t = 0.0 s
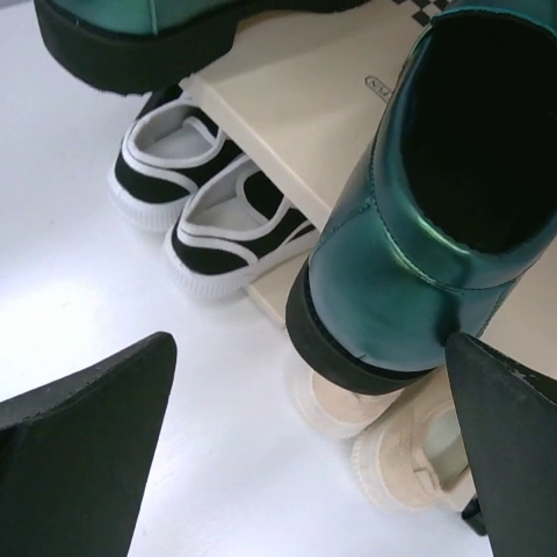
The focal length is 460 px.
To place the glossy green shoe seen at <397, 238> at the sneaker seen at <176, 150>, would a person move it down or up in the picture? up
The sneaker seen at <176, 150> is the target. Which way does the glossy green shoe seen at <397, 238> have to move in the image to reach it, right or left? left
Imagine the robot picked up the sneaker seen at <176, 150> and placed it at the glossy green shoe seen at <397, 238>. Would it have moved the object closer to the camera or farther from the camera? closer
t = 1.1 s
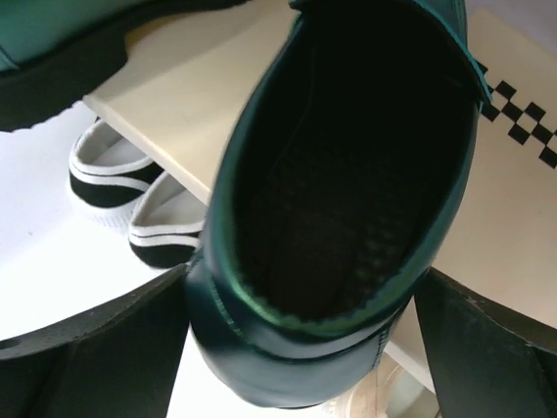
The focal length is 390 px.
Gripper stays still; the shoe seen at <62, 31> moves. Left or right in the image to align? right
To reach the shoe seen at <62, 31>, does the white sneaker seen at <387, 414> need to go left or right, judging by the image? left
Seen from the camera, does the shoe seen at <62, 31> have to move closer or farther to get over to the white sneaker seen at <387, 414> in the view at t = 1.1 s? farther
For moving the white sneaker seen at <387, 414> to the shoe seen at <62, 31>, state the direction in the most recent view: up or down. up
